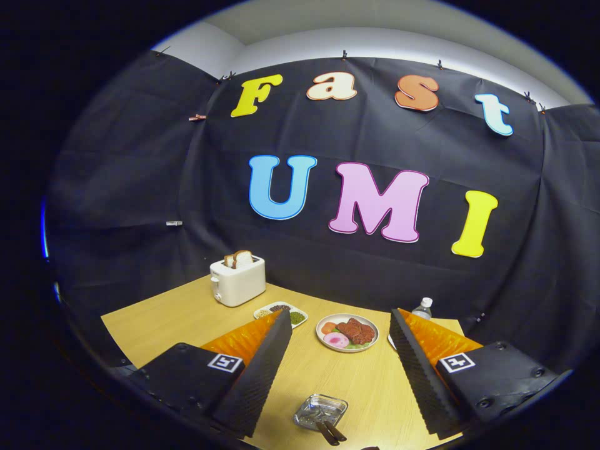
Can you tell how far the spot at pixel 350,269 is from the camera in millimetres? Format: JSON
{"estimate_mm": 826}
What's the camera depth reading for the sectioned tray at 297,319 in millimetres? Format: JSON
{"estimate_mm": 637}
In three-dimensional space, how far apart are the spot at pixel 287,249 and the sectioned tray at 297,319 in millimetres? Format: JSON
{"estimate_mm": 382}
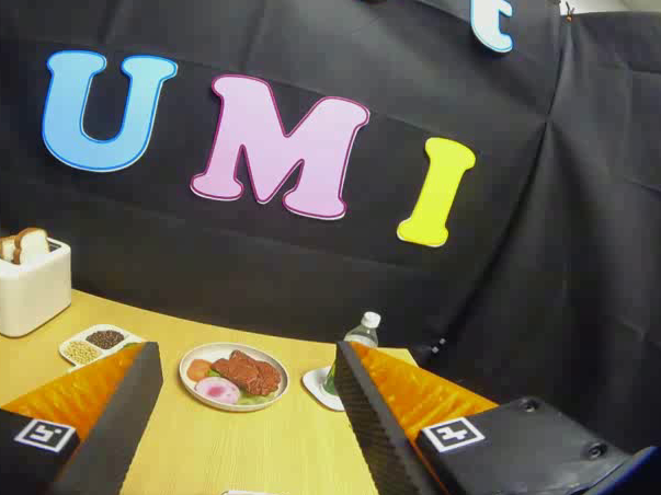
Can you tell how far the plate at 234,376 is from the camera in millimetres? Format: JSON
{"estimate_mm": 584}
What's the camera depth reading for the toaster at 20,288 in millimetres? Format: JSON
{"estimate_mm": 462}
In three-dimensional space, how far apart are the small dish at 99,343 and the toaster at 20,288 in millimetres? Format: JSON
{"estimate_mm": 194}
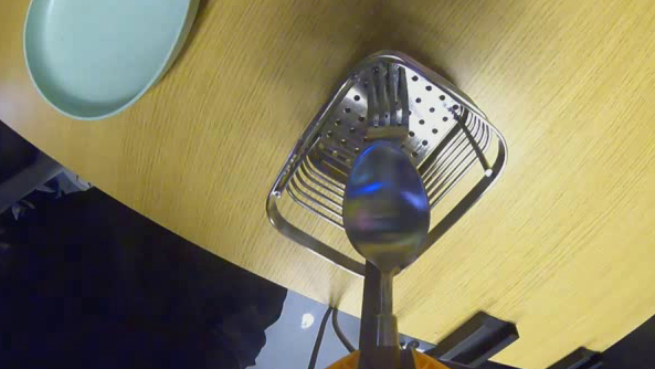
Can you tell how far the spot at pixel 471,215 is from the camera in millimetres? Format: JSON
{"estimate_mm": 250}
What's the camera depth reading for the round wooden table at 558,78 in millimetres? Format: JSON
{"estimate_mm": 191}
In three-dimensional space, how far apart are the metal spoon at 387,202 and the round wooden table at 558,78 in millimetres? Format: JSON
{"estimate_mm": 154}
